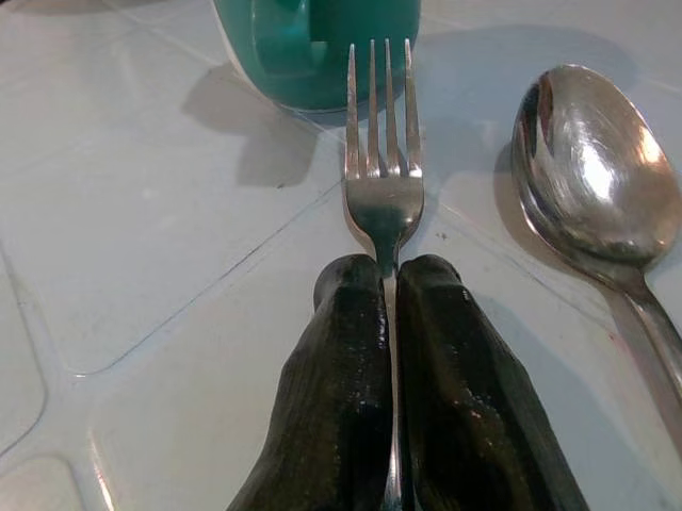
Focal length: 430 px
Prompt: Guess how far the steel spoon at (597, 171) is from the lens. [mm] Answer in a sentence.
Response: The steel spoon at (597, 171) sits 109 mm from the camera.

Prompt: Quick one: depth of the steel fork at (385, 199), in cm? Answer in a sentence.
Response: The estimated depth of the steel fork at (385, 199) from the camera is 13.4 cm.

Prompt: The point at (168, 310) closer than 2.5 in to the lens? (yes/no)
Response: no

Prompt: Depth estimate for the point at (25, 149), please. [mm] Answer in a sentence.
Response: The point at (25, 149) is at a depth of 176 mm.

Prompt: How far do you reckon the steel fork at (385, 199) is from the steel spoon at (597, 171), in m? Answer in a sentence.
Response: The vector from the steel fork at (385, 199) to the steel spoon at (597, 171) has a length of 0.057 m.

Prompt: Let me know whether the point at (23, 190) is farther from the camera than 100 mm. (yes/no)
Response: yes

